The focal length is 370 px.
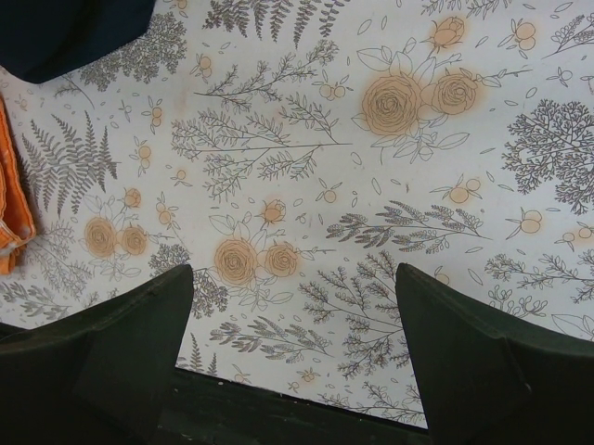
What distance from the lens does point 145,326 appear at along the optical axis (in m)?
0.102

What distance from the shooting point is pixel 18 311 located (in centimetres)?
40.2

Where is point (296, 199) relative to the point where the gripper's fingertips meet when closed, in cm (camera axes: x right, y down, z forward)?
(0.1, -4.0, 13.4)

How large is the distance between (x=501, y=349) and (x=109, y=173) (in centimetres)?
35.2

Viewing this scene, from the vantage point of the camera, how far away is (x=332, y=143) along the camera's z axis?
269 millimetres

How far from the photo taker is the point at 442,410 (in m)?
0.102

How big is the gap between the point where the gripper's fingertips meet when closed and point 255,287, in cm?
16.1

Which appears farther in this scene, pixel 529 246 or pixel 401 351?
pixel 401 351

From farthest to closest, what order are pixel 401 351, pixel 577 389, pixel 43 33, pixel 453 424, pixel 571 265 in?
pixel 43 33
pixel 401 351
pixel 571 265
pixel 453 424
pixel 577 389

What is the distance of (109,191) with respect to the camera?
0.341 meters

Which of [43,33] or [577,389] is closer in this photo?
[577,389]

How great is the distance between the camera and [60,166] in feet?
1.172

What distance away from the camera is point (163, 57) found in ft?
1.006

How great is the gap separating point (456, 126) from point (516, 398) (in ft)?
0.691

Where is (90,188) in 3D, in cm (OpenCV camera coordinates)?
(-19.9, -3.7, 34.9)

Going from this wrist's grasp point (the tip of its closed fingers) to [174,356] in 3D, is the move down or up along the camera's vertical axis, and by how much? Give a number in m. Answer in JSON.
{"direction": "down", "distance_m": 0.026}

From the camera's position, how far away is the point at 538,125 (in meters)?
0.226

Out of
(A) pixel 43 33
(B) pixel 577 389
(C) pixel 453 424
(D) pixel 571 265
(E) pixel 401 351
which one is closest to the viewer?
(B) pixel 577 389

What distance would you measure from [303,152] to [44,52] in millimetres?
250

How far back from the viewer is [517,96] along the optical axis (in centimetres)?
22.8

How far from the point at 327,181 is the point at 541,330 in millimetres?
204

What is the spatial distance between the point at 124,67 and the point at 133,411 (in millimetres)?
315

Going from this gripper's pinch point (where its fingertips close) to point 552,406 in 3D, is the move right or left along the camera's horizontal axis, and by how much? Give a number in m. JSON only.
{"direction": "right", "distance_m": 0.043}

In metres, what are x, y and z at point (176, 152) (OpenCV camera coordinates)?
(-0.104, -0.064, 0.313)

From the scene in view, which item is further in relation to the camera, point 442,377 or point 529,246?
point 529,246

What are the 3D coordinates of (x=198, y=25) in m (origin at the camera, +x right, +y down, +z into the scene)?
(-0.080, -0.163, 0.293)

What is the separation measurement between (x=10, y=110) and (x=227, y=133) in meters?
0.254
